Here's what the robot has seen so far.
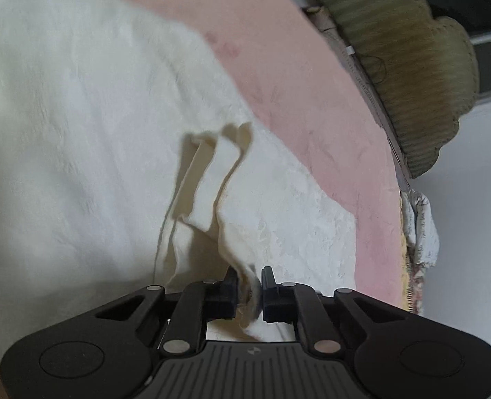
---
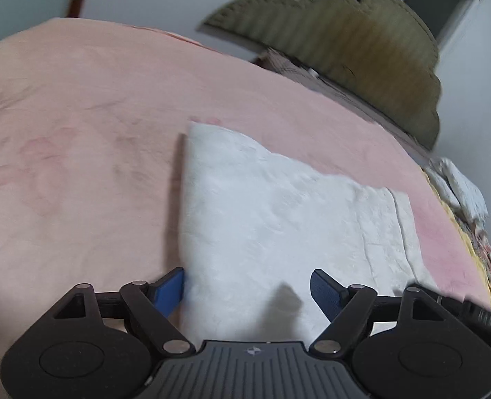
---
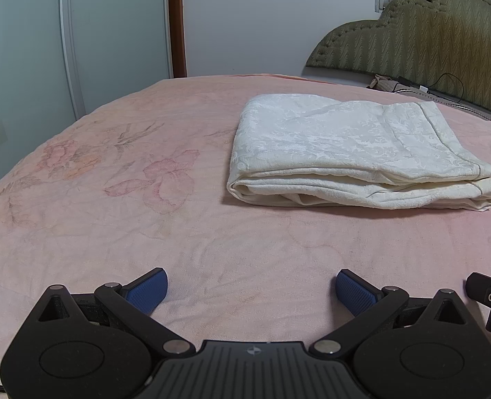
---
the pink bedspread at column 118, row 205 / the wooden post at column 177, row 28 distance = 147.7 cm.
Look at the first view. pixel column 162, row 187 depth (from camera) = 12.3 cm.
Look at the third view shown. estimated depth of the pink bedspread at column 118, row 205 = 20.7 cm.
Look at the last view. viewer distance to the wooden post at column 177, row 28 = 124.2 cm.
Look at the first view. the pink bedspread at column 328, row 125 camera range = 34.6 cm.
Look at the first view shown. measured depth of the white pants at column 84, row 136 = 9.5 cm.
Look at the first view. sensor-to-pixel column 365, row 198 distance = 40.5 cm.
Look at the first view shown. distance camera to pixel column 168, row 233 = 12.1 cm.
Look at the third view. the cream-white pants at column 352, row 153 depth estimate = 19.7 cm.
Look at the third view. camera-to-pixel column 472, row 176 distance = 18.6 cm.
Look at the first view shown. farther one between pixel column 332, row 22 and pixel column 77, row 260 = Pixel column 332, row 22.
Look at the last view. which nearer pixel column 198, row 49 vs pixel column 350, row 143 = Pixel column 350, row 143.
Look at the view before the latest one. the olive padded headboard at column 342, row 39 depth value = 124.8 cm.
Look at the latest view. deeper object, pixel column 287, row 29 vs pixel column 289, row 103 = Pixel column 287, row 29.
